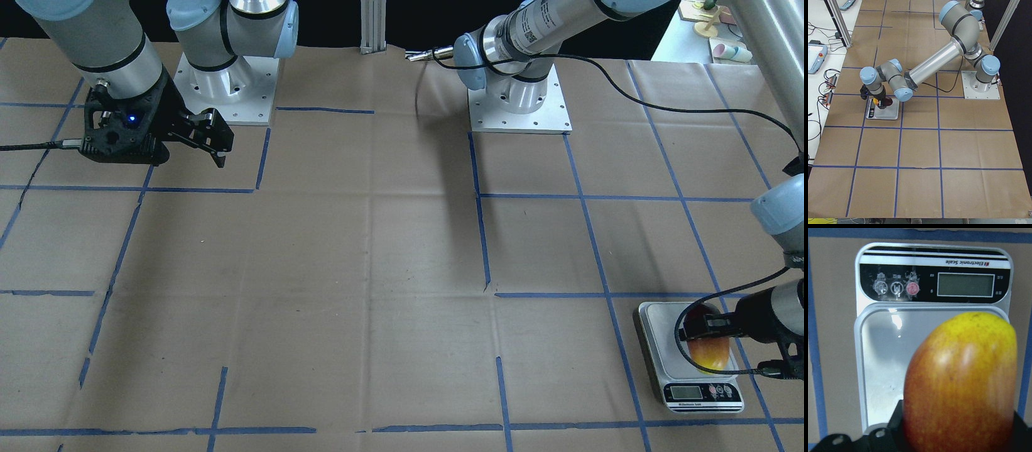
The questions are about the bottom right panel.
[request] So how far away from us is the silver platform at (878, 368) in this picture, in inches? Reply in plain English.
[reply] Its depth is about 9.6 inches.
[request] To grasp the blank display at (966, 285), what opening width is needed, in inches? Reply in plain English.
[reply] I'd put it at 0.9 inches.
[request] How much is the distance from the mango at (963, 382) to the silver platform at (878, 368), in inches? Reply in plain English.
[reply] My estimate is 6.3 inches.
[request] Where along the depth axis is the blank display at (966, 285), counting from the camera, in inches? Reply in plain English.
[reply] The depth is 8.9 inches.
